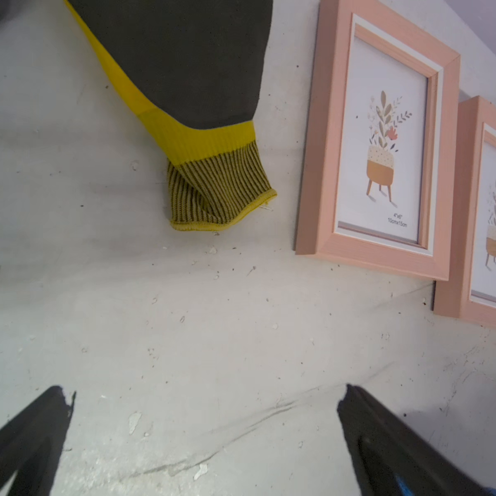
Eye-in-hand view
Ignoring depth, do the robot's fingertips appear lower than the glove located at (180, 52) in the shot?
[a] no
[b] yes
b
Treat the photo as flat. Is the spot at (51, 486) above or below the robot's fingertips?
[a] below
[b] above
a
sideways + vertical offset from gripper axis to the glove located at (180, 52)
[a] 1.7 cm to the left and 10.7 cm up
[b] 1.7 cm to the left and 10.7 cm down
a
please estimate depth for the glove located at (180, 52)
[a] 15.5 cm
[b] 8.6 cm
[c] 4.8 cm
a
